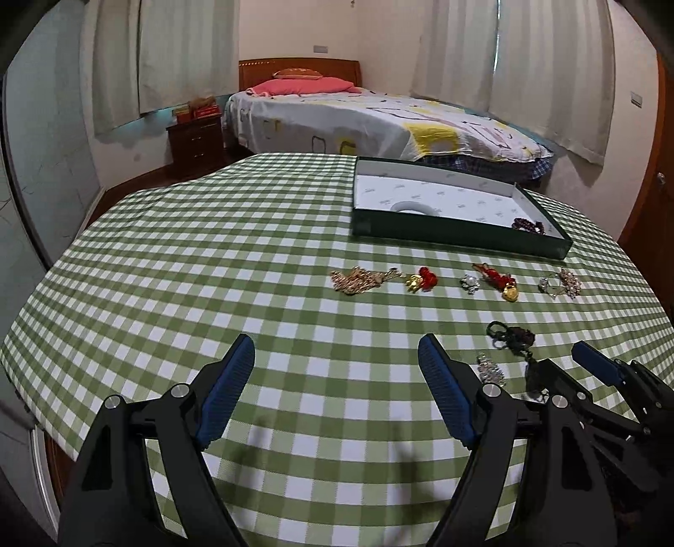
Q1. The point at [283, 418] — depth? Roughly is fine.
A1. 14 cm.

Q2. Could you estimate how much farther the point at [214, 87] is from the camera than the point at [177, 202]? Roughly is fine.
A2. 128 cm.

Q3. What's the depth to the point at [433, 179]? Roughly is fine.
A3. 44 cm.

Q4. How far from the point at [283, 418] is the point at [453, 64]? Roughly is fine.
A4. 231 cm.

